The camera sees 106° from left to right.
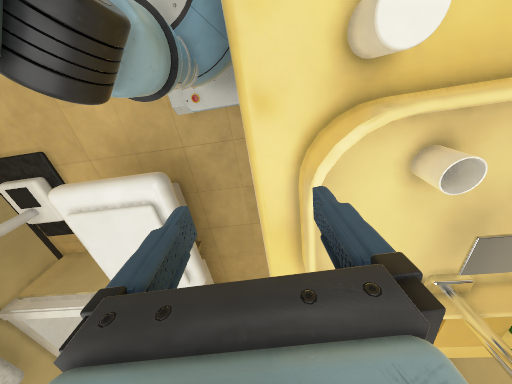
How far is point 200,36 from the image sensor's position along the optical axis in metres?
0.513

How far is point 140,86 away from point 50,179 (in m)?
1.747

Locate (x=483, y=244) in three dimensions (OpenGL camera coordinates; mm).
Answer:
(487, -112, -416)

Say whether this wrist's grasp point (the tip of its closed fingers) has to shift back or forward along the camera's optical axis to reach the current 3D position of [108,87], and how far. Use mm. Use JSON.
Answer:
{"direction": "forward", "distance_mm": 145}

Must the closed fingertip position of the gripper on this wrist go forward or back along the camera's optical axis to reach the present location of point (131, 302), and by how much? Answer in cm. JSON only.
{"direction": "back", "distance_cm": 8.9}

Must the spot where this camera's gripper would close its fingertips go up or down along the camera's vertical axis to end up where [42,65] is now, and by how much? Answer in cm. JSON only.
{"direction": "up", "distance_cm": 16.8}

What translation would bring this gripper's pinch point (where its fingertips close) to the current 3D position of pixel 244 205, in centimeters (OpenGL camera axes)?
(-9.0, -9.3, -141.6)

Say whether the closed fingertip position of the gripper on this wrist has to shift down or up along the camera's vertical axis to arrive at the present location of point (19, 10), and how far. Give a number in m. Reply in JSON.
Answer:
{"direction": "up", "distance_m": 0.203}

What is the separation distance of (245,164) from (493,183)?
1150mm

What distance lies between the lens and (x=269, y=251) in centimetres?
63.2

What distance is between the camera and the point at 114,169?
146.0 centimetres

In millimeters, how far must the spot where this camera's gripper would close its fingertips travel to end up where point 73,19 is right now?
296

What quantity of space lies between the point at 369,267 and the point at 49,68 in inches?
14.99

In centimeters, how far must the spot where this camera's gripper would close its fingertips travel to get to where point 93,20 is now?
29.4

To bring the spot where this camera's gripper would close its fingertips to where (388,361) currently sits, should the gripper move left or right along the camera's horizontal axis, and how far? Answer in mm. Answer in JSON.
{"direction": "right", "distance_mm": 30}

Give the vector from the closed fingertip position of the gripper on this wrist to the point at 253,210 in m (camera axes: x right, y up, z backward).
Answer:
(-0.017, -0.136, -1.436)

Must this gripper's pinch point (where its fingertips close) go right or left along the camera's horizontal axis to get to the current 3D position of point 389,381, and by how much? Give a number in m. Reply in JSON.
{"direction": "right", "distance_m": 0.028}

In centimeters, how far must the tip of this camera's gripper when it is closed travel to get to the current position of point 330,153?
25.3

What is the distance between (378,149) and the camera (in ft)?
1.433

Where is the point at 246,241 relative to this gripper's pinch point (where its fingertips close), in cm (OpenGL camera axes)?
(-8.3, -43.2, -160.1)
